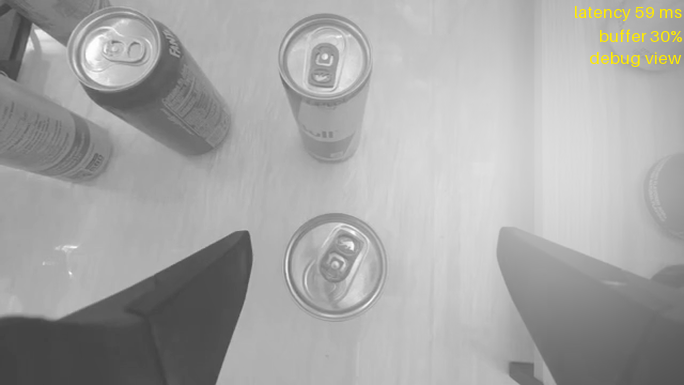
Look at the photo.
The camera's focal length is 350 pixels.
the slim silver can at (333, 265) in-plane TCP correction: left by 1.5 centimetres, down by 3.7 centimetres
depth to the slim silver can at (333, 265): 17.0 centimetres
